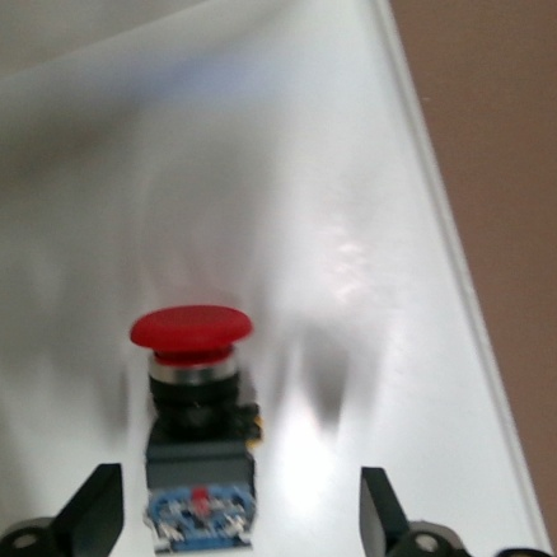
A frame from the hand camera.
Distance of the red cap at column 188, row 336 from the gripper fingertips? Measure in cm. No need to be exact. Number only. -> 5
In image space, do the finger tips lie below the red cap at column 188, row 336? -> yes
